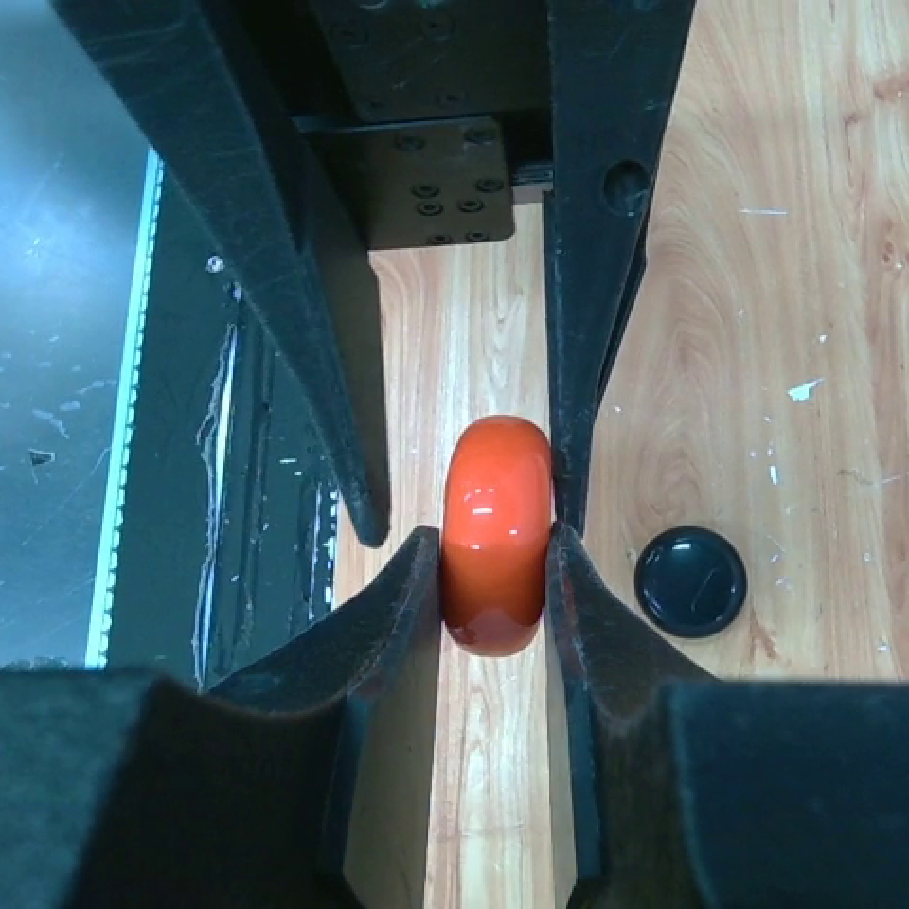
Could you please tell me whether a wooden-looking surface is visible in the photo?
Yes, a surface with a wood grain is visible.
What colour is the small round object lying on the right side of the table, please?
The small round object is black.
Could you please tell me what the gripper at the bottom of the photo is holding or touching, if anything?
A glossy orange rounded object
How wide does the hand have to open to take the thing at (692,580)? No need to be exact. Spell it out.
Five centimetres
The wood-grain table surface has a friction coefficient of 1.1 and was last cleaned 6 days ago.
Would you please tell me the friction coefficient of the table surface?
1.1
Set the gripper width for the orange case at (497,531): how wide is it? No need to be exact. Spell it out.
Two centimetres
